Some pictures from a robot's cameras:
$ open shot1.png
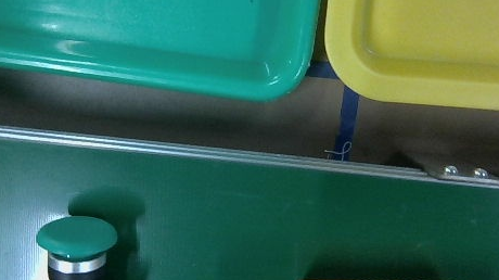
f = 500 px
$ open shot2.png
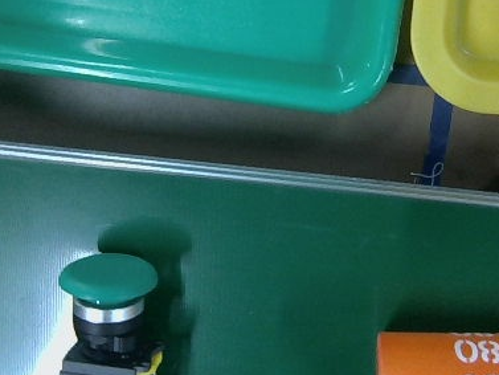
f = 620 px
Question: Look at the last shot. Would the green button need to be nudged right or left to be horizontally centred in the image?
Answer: right

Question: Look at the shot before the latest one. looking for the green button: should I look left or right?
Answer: left

